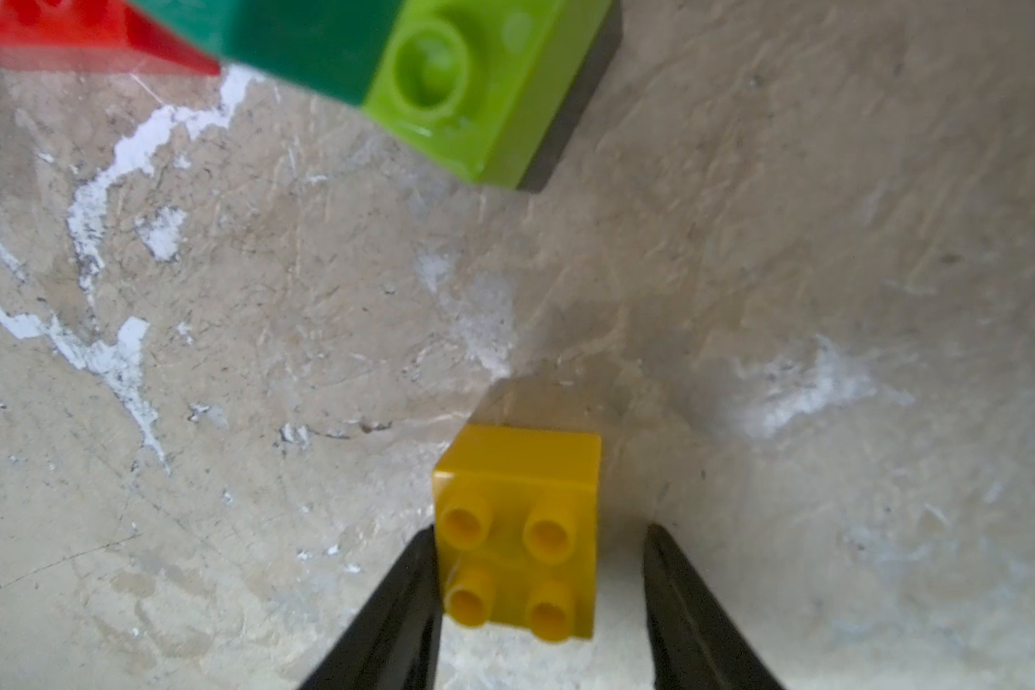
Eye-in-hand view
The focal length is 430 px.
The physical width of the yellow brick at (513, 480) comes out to 31 mm.
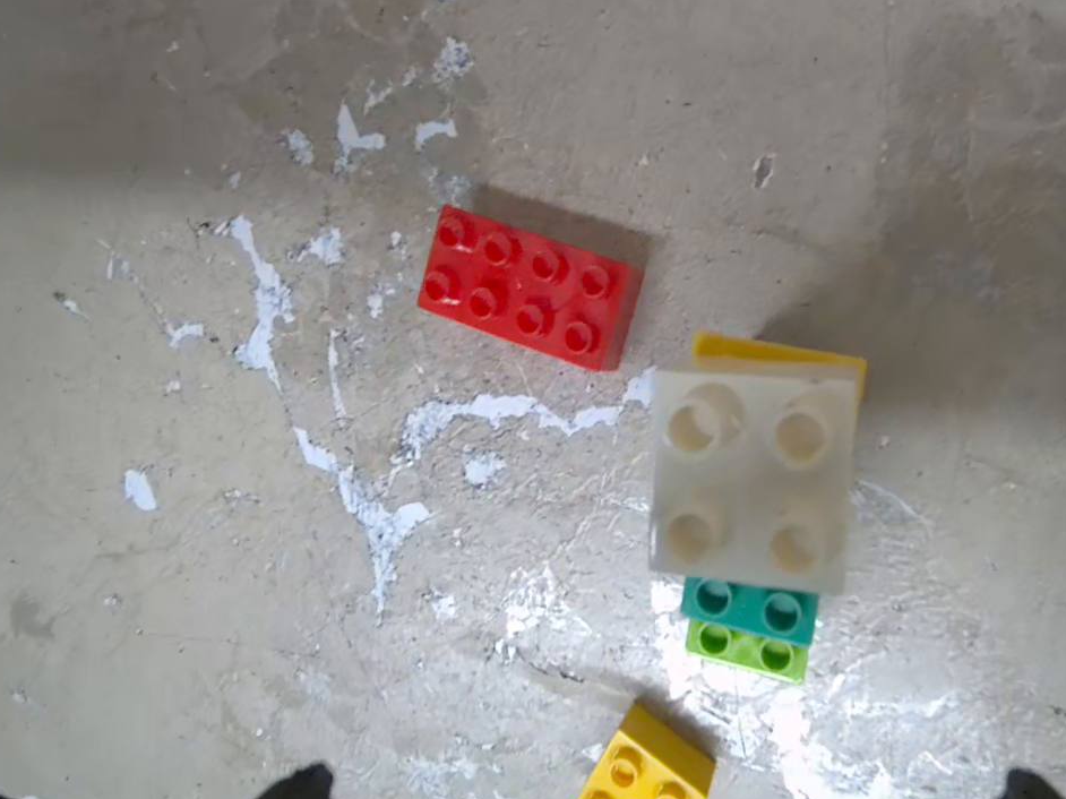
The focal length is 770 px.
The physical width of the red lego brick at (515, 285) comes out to 30 mm.
